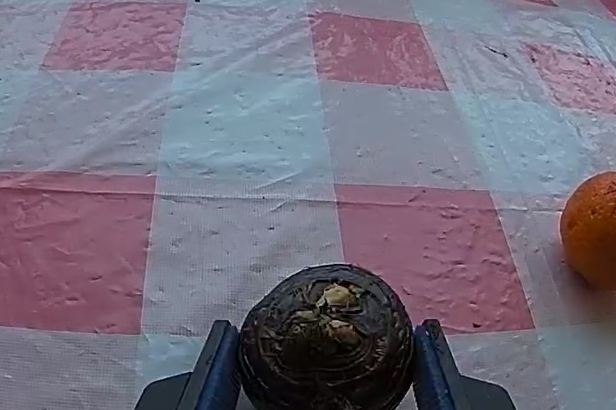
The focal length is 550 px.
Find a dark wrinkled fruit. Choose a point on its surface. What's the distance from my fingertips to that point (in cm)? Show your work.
Where the fingertips would meet: pixel (328, 346), depth ≈ 13.1 cm
Dark wrinkled fruit: pixel (324, 348), depth ≈ 10.8 cm
Forward = object depth - fingertip depth = 10.8 - 13.1 = -2.3 cm
Right of the fingertips ≈ -0.1 cm
Down from the fingertips ≈ -0.5 cm
Total distance = sqrt(forward^2 + right^2 + down^2) = sqrt((-2.3)^2 + (-0.1)^2 + (-0.5)^2) = 2.4 cm
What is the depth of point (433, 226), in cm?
17.7
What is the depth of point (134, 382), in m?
0.125
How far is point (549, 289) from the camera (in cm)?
16.8
